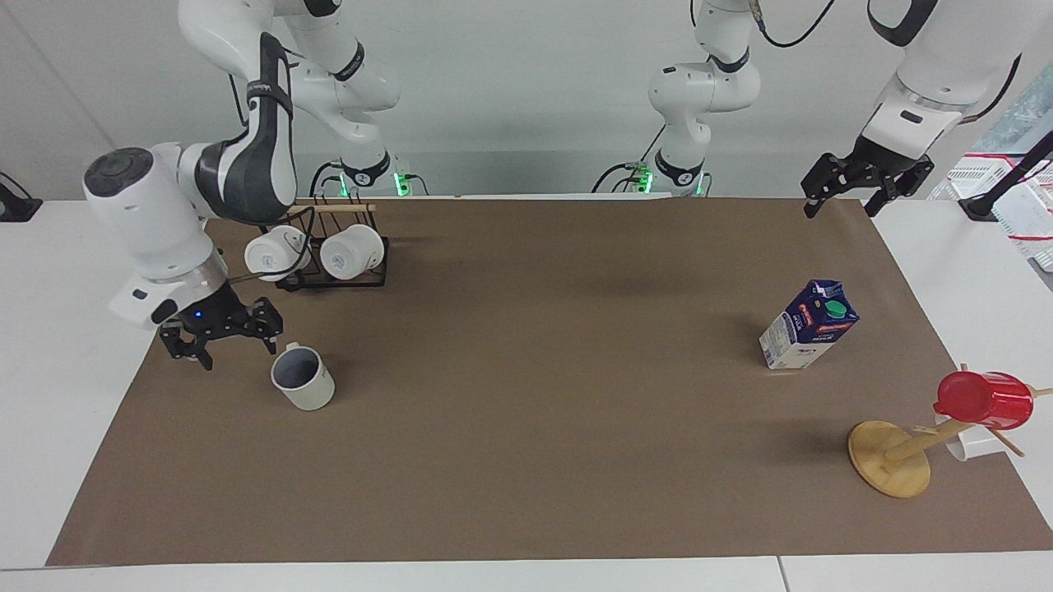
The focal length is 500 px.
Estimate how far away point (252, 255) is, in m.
0.95
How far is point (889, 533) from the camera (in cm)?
81.7
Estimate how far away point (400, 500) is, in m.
0.83
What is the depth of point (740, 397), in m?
0.94
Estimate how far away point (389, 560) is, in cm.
78.0
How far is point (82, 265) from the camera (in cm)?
109.8
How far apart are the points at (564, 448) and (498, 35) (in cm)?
125.6
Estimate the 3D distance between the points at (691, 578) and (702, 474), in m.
0.16
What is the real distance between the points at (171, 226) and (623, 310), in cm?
78.8
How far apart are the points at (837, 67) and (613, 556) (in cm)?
171.6
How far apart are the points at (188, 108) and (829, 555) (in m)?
2.11
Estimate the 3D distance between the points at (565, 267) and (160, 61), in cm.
144.5
